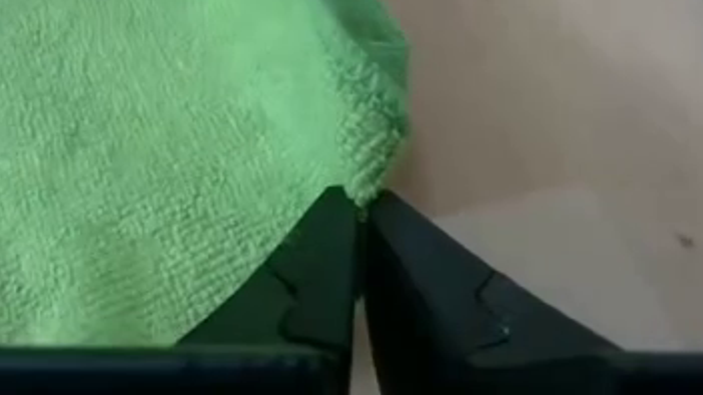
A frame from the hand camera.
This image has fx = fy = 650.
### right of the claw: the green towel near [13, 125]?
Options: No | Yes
No

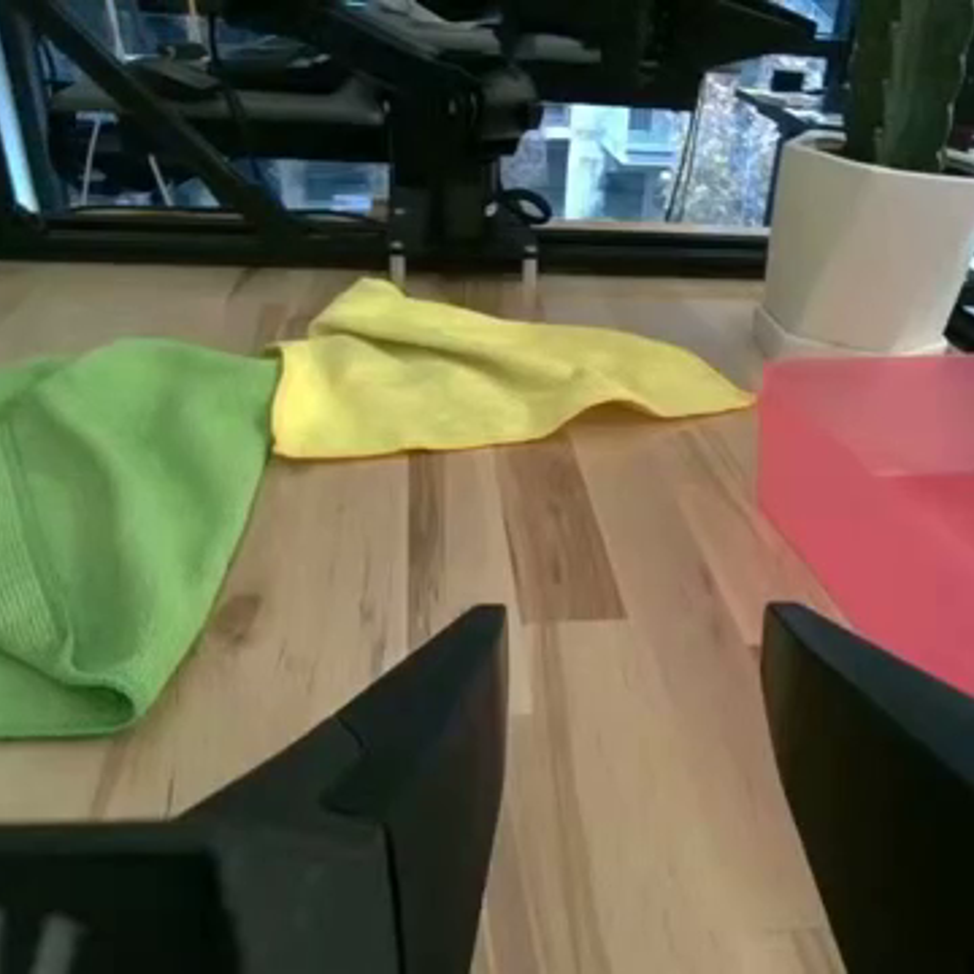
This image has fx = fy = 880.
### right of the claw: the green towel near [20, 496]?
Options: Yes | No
No

